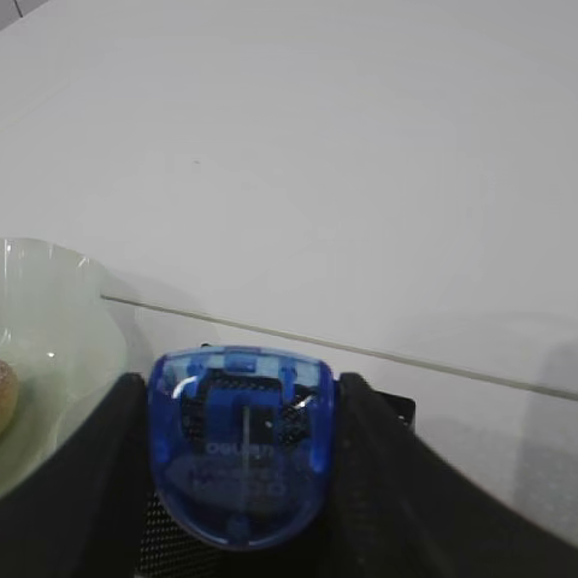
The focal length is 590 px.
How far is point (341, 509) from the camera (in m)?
0.105
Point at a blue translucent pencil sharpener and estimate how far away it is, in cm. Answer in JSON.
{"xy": [241, 416], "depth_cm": 10.7}
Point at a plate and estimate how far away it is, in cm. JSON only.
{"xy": [16, 300], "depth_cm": 35.8}
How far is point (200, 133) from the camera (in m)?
0.534
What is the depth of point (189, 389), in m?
0.109
